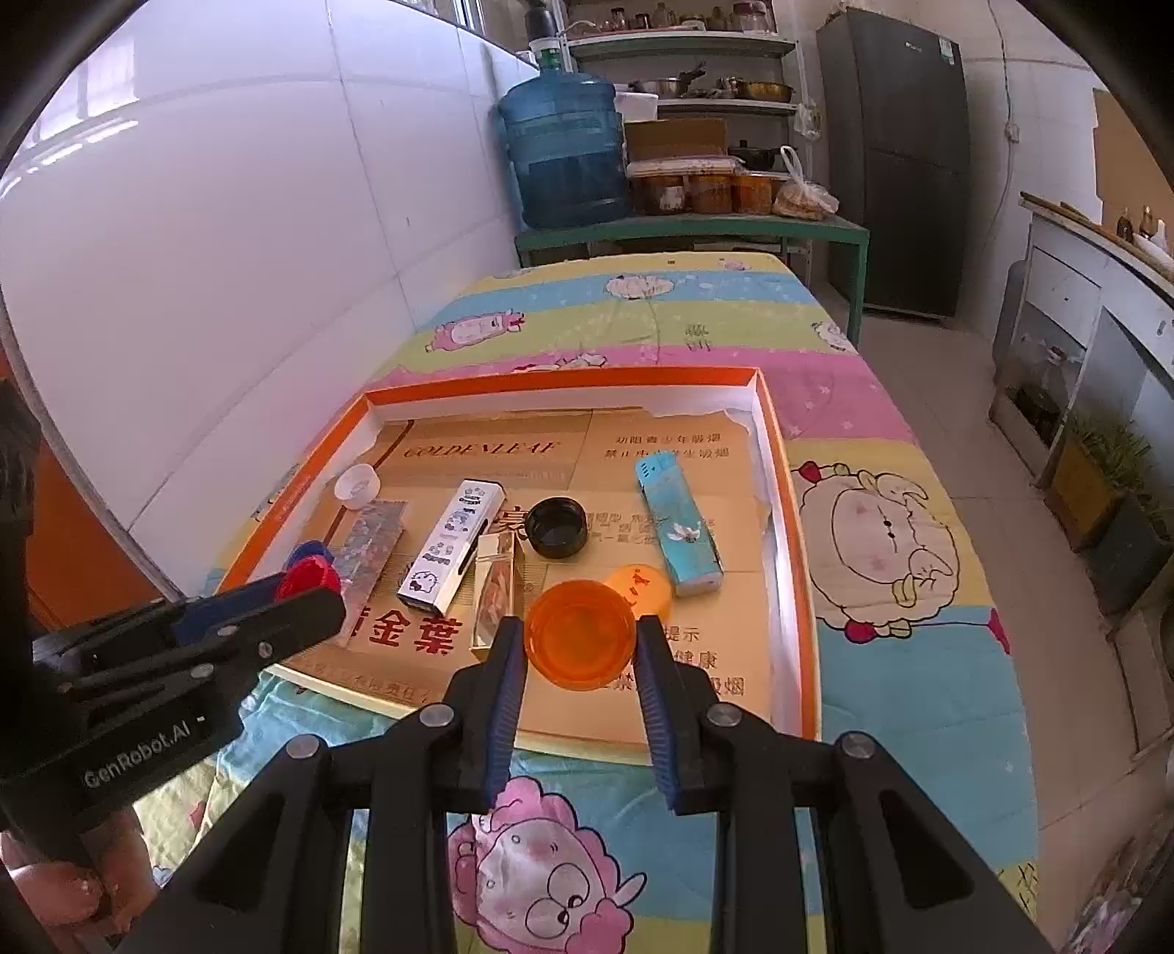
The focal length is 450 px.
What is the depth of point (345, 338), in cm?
41.6
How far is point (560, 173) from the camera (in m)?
0.808
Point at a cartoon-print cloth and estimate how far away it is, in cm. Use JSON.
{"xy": [580, 862], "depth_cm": 12.2}
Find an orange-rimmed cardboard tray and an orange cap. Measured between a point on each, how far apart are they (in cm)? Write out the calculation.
Orange-rimmed cardboard tray: at (540, 432), depth: about 29.9 cm
Orange cap: at (580, 627), depth: about 12.0 cm
Difference across the image: about 9.0 cm
Depth difference = 29.9 - 12.0 = 17.9 cm
Total distance = sqrt(difference across the image^2 + depth difference^2) = sqrt(9.0^2 + 17.9^2) = 20.0 cm
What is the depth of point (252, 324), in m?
0.290
